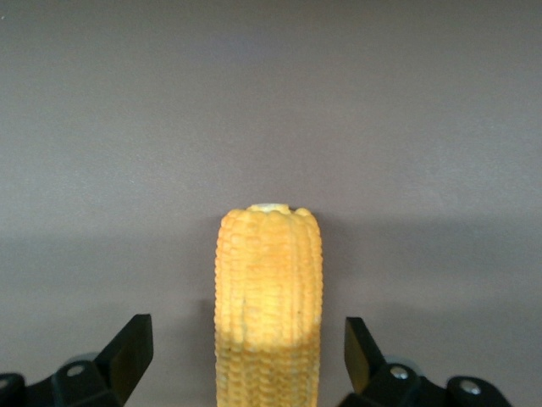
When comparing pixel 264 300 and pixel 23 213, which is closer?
pixel 264 300

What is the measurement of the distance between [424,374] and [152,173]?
191 mm

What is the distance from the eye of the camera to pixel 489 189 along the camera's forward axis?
0.593ft

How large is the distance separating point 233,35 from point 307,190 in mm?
99

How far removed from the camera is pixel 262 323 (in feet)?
0.46

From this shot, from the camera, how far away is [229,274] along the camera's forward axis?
5.68 inches

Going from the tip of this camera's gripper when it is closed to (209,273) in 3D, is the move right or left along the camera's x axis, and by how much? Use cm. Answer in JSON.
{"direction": "left", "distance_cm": 2.5}

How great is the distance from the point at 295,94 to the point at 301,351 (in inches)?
5.26

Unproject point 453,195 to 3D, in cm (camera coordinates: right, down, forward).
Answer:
(10.0, -0.5, 18.2)

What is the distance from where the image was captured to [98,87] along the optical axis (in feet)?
0.62

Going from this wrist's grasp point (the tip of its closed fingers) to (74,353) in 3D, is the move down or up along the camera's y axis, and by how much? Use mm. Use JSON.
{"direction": "down", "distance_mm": 27}

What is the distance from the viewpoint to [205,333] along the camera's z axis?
0.612 ft

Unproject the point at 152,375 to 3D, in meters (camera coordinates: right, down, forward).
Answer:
(-0.070, 0.098, 0.187)

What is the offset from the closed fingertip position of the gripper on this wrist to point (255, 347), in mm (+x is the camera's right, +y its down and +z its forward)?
(3, 1, -24)

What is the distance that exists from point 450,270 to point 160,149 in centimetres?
17.7

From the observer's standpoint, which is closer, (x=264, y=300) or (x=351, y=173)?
(x=264, y=300)

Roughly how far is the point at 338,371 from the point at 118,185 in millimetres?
165

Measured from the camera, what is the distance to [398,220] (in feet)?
0.60

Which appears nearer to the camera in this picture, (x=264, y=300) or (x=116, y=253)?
(x=264, y=300)

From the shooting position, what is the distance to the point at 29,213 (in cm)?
19.1

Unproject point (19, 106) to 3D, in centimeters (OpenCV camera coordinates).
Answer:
(-15.0, -5.8, 19.2)

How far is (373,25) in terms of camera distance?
0.18 meters

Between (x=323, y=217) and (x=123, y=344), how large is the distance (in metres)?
0.11

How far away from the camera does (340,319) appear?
18.4cm

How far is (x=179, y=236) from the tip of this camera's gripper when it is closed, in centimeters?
6.5
